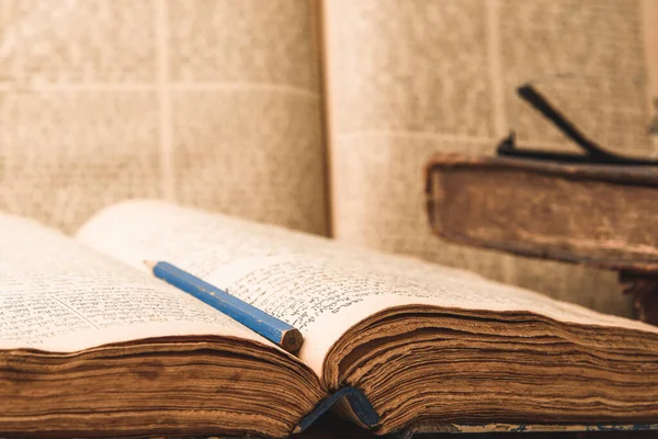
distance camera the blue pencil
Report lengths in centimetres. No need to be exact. 47
